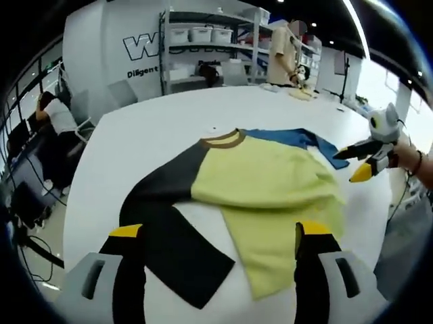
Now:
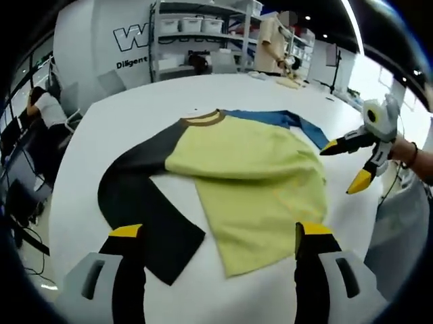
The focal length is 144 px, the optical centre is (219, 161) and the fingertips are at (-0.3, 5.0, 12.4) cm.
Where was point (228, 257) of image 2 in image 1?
[256, 281]
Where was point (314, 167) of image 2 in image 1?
[332, 193]
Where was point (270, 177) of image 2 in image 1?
[292, 206]
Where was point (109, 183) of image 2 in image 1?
[132, 209]
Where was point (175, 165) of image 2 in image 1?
[200, 193]
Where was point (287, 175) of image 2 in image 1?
[307, 203]
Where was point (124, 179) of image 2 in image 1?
[147, 206]
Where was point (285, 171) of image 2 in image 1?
[306, 199]
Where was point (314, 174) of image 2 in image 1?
[332, 199]
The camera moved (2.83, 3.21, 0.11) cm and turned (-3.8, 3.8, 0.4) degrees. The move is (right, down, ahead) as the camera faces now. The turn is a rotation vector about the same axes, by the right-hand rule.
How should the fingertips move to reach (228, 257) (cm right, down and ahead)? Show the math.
Same point in image 1: (256, 281)
Lens distortion: too large to triangulate
Depth ~ 14.6 cm
Right of the camera ~ 1.1 cm
Down from the camera ~ 11.6 cm
From the fingertips = (right, down, depth) - fingertips = (1.1, 11.6, 14.6) - (-0.3, 5.0, 12.4) = (1.4, 6.6, 2.2) cm
Between the fingers? no
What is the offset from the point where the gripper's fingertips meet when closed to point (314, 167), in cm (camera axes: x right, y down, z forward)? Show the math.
Same point in image 1: (332, 193)
Lens distortion: too large to triangulate
Depth ~ 21.1 cm
Right of the camera ~ 16.5 cm
Down from the camera ~ 1.0 cm
From the fingertips = (right, down, depth) - fingertips = (16.5, 1.0, 21.1) - (-0.3, 5.0, 12.4) = (16.8, -4.0, 8.7) cm
Between the fingers? no
